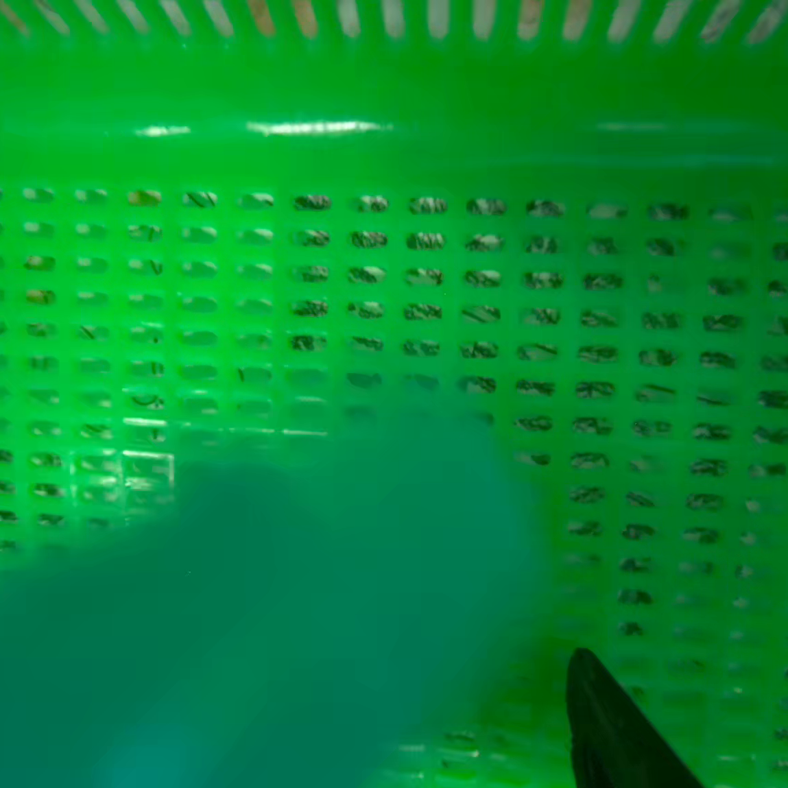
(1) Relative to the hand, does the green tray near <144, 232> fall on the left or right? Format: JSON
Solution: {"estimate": "left"}
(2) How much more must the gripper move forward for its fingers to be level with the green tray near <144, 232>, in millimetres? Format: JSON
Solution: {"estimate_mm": 44}
